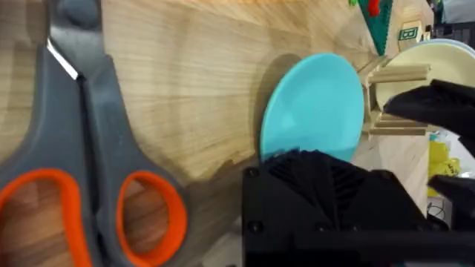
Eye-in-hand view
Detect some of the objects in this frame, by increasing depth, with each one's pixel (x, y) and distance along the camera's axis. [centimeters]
gray and orange scissors: [79, 138], 9.2 cm
cream plate: [448, 62], 32.1 cm
wooden dish rack: [376, 122], 35.9 cm
green plastic triangle: [378, 27], 39.1 cm
wooden letter block: [410, 33], 49.4 cm
yellow plastic bag: [440, 162], 183.7 cm

